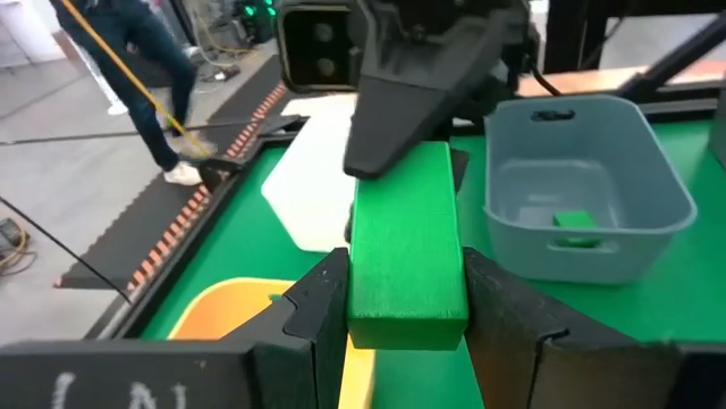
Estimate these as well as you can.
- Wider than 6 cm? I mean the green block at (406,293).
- No.
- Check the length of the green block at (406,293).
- 5.6 cm.
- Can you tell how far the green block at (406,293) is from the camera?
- 9.0 cm.
